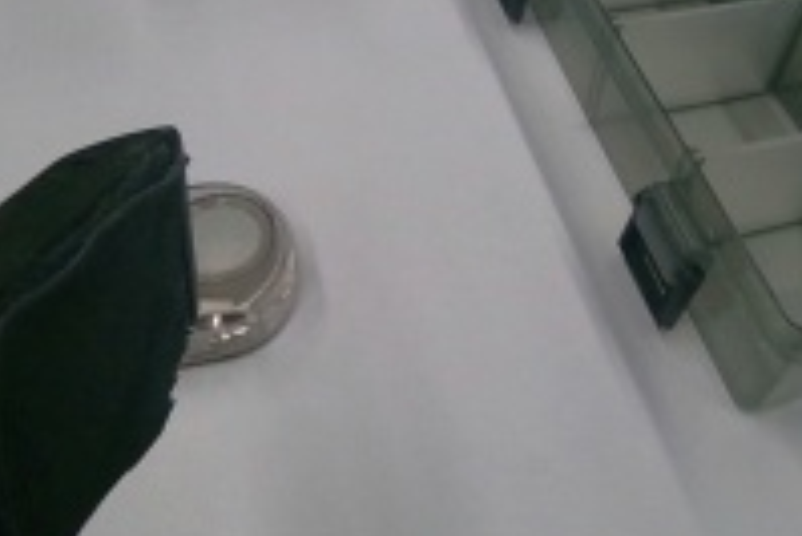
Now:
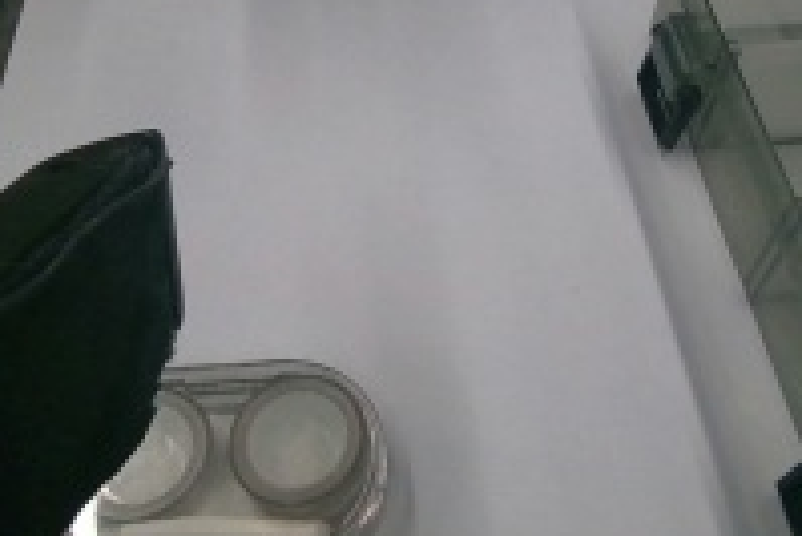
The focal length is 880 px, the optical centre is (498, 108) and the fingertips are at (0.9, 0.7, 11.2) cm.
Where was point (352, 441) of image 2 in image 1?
[264, 238]
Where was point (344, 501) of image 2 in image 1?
[259, 279]
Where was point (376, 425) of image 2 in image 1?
[285, 227]
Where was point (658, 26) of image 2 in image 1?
out of view
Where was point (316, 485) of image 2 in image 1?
[236, 269]
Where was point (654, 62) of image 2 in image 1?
out of view
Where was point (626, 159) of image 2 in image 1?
[483, 33]
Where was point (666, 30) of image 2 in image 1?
out of view
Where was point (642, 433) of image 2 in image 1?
[509, 224]
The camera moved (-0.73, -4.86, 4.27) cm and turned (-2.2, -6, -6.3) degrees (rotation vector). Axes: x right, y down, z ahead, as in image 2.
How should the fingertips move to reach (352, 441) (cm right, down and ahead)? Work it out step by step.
Match in image 1: (264, 238)
Lens distortion: small
Without the rotation = (264, 238) rotated by (2.2, 6, 6.3) degrees = (350, 180)
Parallax in y = 180 - 441 = -261 px
Pixels from centre = 180 - 108 = 72 px
Depth = (focal length * move down - pixels from centre * move ahead) / parallax = (880 * (-4.86) - 72 * 4.27) / (-261) = (-4276.8 - 307.44) / (-261) = -4584.24 / (-261) = 17.6 cm
Right of the camera = (x - centre x) * depth / focal length = (352 - 498) * 17.6 / 880 = -2.9 cm
Down from the camera = (y - centre y) * depth / focal length = (441 - 108) * 17.6 / 880 = 6.7 cm
Offset = (right, down, depth) - fingertips = (-2.9, 6.7, 17.6) - (0.9, 0.7, 11.2) = (-3.8, 6.0, 6.4) cm
Between the fingers? no
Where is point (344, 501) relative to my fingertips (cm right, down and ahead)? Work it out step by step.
Match in image 1: (259, 279)
Lens distortion: small
Without the rotation = (259, 279) rotated by (2.2, 6, 6.3) degrees = (342, 219)
Parallax in y = 219 - 501 = -282 px
Pixels from centre = 219 - 108 = 111 px
Depth = (focal length * move down - pixels from centre * move ahead) / parallax = (880 * (-4.86) - 111 * 4.27) / (-282) = (-4276.8 - 473.97) / (-282) = -4750.77 / (-282) = 16.8 cm
Right of the camera = (x - centre x) * depth / focal length = (344 - 498) * 16.8 / 880 = -2.9 cm
Down from the camera = (y - centre y) * depth / focal length = (501 - 108) * 16.8 / 880 = 7.5 cm
Offset = (right, down, depth) - fingertips = (-2.9, 7.5, 16.8) - (0.9, 0.7, 11.2) = (-3.8, 6.8, 5.6) cm
Between the fingers? no
